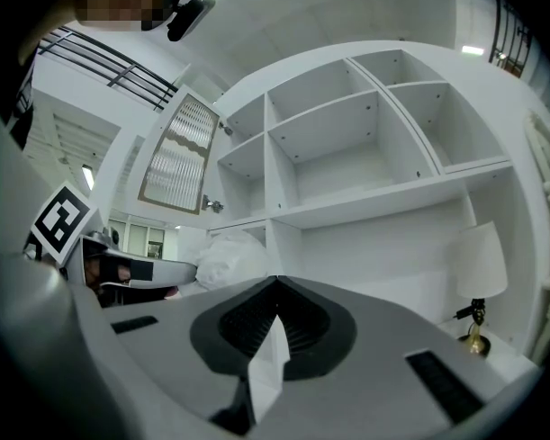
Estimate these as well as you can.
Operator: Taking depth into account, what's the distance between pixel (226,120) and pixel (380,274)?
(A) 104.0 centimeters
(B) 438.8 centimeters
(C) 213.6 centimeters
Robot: A
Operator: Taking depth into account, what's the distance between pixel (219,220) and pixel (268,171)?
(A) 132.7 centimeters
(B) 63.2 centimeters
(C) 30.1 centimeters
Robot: C
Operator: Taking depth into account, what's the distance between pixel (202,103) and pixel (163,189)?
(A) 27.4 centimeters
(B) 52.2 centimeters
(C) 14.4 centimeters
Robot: B
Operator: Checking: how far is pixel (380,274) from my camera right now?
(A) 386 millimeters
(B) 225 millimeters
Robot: A
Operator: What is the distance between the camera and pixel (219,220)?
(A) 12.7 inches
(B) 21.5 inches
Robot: B
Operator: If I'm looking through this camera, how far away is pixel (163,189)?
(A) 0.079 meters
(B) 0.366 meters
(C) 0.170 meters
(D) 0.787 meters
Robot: B
